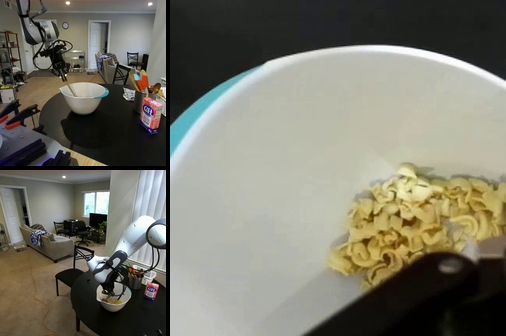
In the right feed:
Depth comparison between pixel (341, 37) and pixel (350, 331): which is farther?
pixel (341, 37)

Depth comparison between pixel (242, 51) and pixel (374, 314): which is farther?
pixel (242, 51)

Depth comparison between pixel (446, 281) and pixel (181, 100): which is farther?
pixel (181, 100)

distance from camera to pixel (378, 27) (centimetres)?
47.4

Measure pixel (242, 51) to pixel (374, 314), straight line. (Unit: centimetres)
47.1

